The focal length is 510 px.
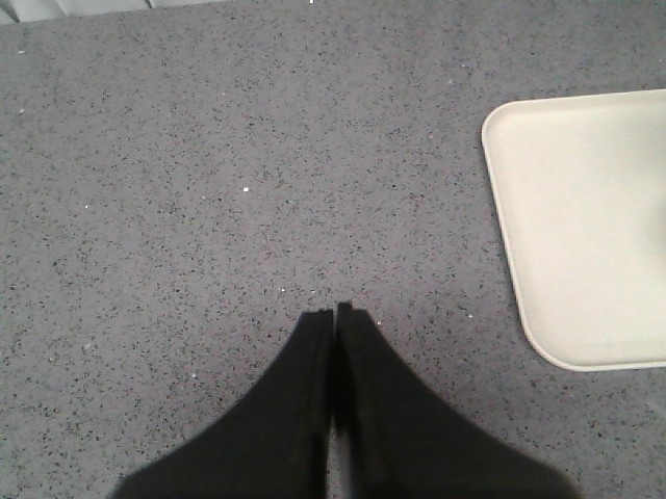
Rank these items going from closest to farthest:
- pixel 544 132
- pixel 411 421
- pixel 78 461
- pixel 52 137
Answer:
1. pixel 411 421
2. pixel 78 461
3. pixel 544 132
4. pixel 52 137

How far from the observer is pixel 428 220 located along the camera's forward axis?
15.78 inches

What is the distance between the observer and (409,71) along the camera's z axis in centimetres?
47.2

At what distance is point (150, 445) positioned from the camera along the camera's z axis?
1.115 feet

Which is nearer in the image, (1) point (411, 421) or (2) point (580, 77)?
(1) point (411, 421)

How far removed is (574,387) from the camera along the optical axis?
0.339m

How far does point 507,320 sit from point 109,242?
310 millimetres

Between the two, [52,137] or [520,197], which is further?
[52,137]

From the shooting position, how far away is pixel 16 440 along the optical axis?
1.139ft

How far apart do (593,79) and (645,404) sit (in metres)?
0.273

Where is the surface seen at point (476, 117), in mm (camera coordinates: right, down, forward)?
(123, -94, 442)

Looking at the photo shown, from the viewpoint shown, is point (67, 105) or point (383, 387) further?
point (67, 105)

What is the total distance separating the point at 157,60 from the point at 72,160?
0.417 feet

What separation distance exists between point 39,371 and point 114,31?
1.102ft

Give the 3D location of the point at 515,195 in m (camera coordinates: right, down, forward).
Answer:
(0.143, -0.024, 0.403)

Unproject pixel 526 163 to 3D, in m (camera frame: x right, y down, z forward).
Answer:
(0.156, -0.051, 0.415)

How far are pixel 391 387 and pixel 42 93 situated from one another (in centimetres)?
51.7

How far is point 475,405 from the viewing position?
338 millimetres

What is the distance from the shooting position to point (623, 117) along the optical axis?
1.404 feet

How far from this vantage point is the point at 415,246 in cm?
39.2

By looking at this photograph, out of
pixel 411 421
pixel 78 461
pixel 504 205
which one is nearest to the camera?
pixel 411 421

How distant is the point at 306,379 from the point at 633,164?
0.408 meters

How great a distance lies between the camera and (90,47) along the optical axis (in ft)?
1.675
